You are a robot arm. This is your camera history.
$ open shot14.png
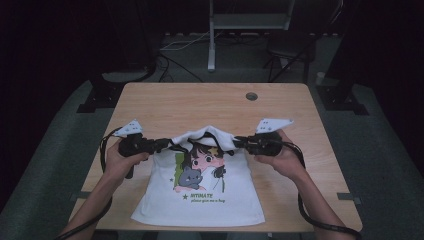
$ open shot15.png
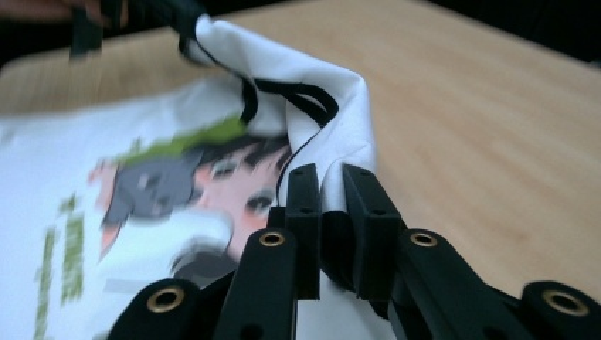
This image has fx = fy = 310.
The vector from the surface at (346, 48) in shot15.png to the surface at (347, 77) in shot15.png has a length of 9.5 in.
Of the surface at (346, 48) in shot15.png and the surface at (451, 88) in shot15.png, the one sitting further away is the surface at (346, 48) in shot15.png.
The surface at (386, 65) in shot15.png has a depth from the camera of 14.0 in.
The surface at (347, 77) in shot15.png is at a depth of 6.9 in.
